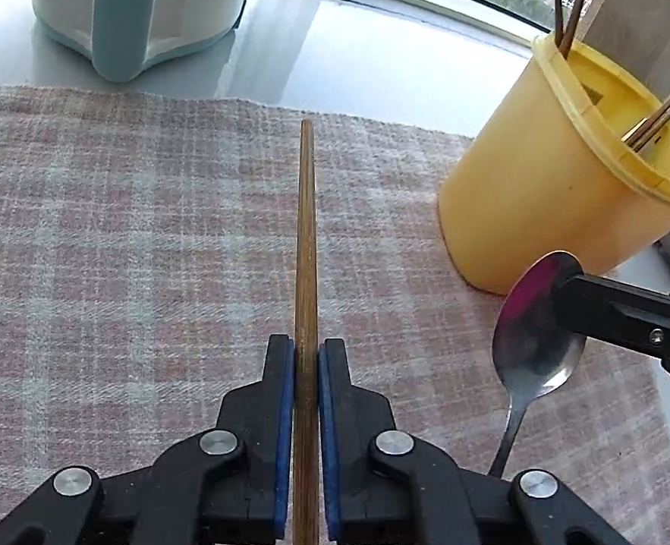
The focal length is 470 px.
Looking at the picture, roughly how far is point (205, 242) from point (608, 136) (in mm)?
206

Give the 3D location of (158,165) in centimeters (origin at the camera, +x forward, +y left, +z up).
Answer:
(24.7, 9.9, 6.0)

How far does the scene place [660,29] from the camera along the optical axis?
45.5 centimetres

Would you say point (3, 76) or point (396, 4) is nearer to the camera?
point (3, 76)

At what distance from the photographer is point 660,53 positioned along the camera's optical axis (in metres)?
0.491

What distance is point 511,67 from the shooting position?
1.719 feet

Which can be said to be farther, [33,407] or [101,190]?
[101,190]

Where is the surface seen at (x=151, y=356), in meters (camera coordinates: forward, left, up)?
(0.199, 0.082, -0.039)

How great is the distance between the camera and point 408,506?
2.79 inches

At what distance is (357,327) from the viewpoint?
0.249 metres

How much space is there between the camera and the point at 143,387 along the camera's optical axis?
7.49 inches

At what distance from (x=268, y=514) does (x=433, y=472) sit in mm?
29

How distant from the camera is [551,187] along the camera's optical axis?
0.217 m

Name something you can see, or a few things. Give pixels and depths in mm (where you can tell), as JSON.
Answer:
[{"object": "yellow utensil holder", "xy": [551, 187], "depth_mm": 217}, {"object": "wooden chopstick", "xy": [306, 225]}, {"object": "steel spoon", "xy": [536, 338], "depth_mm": 155}]

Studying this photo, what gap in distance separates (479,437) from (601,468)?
0.378 feet

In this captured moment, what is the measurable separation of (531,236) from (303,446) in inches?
7.26

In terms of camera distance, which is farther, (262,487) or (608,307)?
(608,307)

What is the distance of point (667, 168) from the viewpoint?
0.261m
